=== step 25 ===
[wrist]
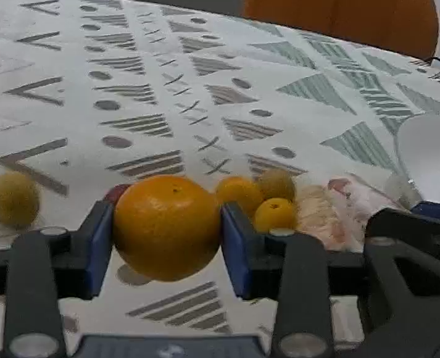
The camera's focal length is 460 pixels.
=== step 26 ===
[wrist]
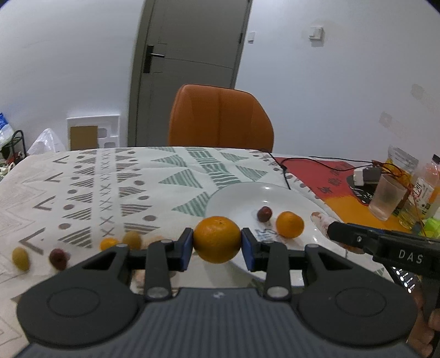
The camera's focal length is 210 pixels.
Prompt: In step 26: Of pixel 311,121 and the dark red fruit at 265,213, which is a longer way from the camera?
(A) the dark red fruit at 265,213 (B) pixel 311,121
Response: B

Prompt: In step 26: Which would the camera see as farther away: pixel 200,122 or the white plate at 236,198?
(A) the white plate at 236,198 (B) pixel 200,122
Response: B

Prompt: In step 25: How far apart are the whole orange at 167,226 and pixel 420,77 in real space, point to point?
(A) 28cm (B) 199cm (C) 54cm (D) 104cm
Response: C

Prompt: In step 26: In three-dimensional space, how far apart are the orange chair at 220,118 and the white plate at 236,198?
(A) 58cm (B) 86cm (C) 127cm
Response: A

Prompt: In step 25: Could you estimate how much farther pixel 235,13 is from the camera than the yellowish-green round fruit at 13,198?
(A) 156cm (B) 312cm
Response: A

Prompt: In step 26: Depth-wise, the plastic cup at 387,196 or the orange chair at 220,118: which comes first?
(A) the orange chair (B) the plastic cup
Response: B

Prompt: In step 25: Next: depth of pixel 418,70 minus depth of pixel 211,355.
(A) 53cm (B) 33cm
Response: A

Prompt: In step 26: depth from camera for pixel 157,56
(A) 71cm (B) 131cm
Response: B

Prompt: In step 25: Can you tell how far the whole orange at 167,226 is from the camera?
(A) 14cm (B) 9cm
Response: A

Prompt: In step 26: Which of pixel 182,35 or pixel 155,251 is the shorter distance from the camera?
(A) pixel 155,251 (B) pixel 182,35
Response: A

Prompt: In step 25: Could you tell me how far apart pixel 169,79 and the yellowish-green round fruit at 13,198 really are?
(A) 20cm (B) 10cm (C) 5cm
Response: A

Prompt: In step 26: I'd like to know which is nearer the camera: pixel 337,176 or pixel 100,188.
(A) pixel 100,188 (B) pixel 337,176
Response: A

